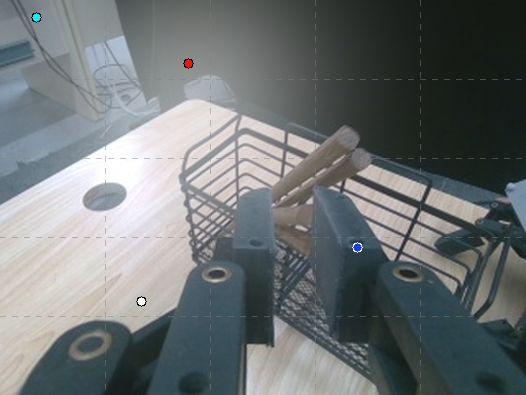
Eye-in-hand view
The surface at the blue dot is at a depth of 0.08 m.
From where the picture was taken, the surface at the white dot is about 0.32 m away.
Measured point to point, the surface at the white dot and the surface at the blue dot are 0.29 m apart.
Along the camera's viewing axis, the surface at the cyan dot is 1.25 m out.
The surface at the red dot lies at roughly 1.50 m from the camera.
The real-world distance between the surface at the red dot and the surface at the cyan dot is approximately 0.56 m.
